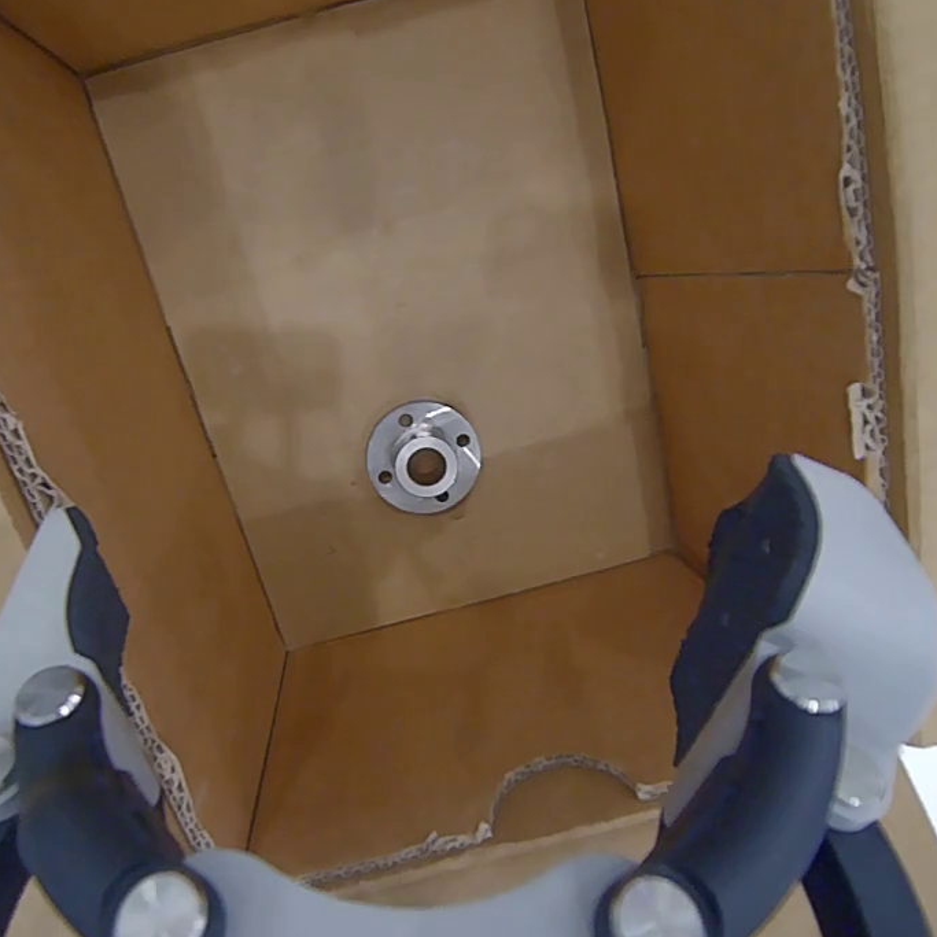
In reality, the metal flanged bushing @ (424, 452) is 5 centimetres wide.
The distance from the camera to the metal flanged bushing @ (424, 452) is 32 centimetres.
